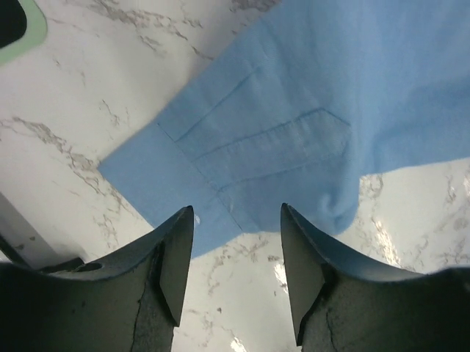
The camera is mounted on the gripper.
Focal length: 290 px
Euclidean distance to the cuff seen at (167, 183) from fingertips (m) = 0.08
